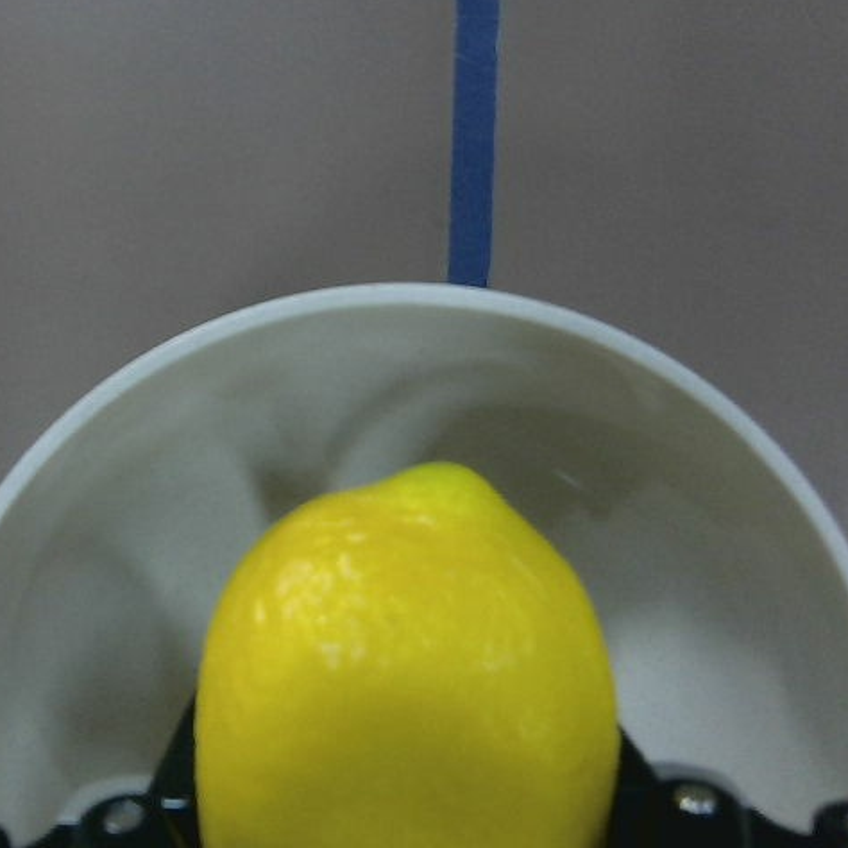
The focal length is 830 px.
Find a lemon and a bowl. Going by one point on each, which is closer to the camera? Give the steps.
Lemon: pixel (407, 677), depth ≈ 10.8 cm
Bowl: pixel (233, 428), depth ≈ 17.2 cm
Depths: 10.8 < 17.2
Answer: lemon
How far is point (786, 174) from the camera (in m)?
0.190
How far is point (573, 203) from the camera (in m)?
0.192
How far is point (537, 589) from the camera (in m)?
0.118
